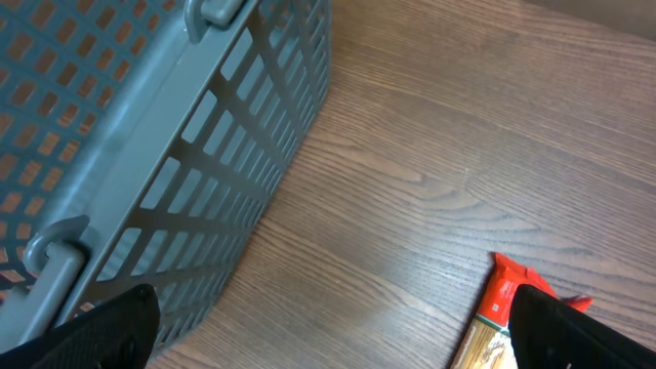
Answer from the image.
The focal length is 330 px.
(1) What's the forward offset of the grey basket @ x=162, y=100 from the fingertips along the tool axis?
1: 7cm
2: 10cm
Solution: 1
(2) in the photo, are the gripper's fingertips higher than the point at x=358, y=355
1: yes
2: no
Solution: 1
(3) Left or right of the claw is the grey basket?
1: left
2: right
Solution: 1
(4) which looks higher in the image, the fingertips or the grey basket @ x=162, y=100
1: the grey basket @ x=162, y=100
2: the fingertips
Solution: 1
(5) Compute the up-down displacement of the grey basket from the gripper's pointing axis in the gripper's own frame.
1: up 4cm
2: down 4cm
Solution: 1
